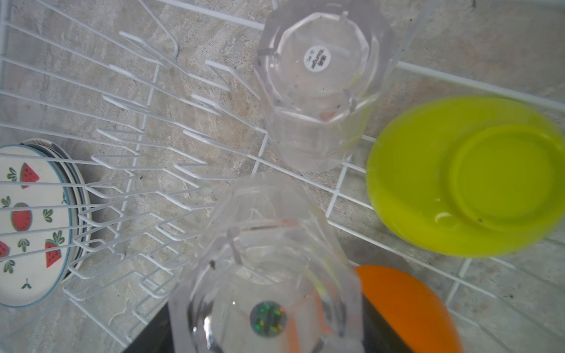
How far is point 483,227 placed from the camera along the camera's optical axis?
0.388ft

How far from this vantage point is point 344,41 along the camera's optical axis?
0.331 feet

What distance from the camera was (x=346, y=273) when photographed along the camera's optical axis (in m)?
0.080

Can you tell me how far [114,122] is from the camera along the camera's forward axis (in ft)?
0.863

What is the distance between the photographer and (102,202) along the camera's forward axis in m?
0.274

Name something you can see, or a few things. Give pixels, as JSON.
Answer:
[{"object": "clear glass", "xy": [265, 276]}]

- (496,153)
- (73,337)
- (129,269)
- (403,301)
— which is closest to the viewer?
(496,153)

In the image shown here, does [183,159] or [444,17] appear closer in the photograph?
[444,17]

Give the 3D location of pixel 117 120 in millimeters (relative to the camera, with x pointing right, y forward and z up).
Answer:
(-225, 259, 71)

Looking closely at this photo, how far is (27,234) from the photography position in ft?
0.857

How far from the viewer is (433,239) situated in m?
0.140

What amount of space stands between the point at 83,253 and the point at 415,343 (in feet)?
1.219

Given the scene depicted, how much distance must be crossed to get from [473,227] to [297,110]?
116mm

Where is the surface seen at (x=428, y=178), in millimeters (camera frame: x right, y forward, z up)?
(86, 128, -1)

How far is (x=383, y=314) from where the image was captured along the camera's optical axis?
0.470ft

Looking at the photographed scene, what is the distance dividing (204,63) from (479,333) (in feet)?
1.213

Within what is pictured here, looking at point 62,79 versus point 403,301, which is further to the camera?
point 62,79

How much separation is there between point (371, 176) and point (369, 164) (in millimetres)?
11
